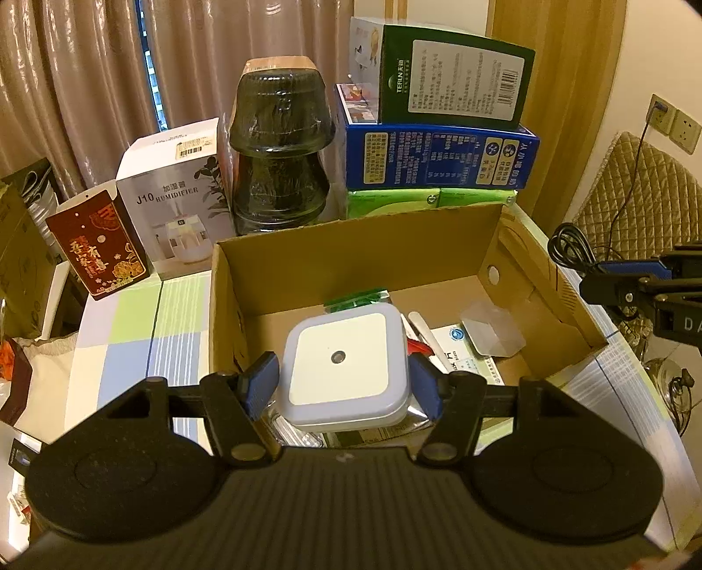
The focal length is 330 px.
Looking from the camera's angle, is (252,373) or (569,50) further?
(569,50)

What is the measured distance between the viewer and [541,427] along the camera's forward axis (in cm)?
5.9

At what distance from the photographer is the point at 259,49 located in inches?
39.74

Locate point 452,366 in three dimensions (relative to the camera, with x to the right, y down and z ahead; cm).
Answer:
(11.5, 9.4, 32.8)

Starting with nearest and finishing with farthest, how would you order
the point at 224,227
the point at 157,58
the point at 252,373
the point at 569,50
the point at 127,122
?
the point at 252,373, the point at 224,227, the point at 569,50, the point at 157,58, the point at 127,122

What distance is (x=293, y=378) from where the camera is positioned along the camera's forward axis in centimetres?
14.7

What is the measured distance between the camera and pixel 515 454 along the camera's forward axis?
53 millimetres

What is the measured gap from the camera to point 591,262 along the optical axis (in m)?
0.169

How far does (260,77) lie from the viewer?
0.291 meters

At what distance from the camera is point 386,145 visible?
0.377 meters

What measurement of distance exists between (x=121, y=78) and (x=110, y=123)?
21.0 cm

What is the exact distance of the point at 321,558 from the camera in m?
0.034

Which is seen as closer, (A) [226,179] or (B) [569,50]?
(A) [226,179]

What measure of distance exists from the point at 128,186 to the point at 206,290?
0.181 meters

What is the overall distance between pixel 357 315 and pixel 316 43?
4.260 ft

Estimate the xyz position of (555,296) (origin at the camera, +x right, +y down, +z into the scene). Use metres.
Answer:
(0.219, 0.018, 0.290)

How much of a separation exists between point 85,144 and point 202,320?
123.8 cm

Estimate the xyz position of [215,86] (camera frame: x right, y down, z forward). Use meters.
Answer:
(-0.507, -0.752, 1.045)

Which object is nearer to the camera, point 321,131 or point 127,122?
point 321,131

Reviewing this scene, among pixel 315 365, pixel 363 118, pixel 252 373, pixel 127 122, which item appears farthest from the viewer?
pixel 127 122

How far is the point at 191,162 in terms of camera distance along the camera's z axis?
328mm

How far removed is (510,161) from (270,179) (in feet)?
1.074

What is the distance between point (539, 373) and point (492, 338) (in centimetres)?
7.5
